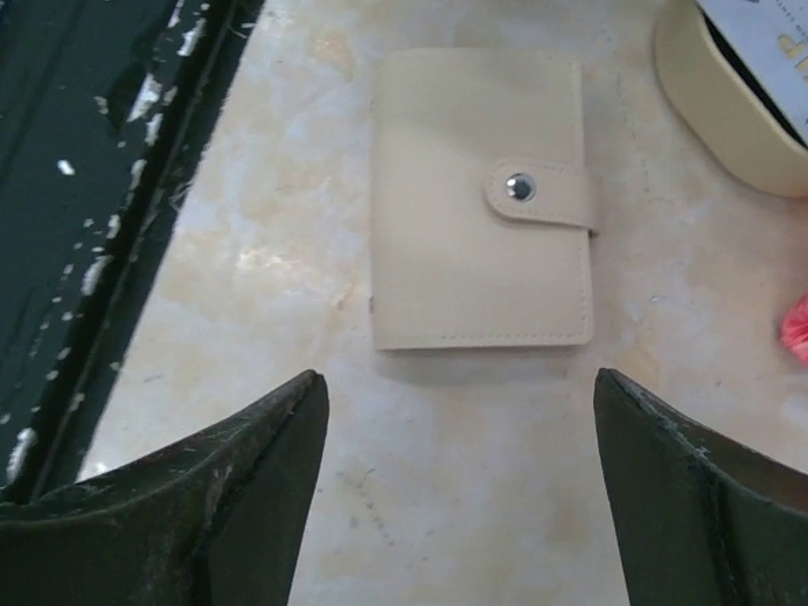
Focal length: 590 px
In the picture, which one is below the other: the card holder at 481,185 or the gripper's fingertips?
the gripper's fingertips
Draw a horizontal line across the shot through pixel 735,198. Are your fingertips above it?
no
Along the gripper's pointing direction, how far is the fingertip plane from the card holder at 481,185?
82 mm
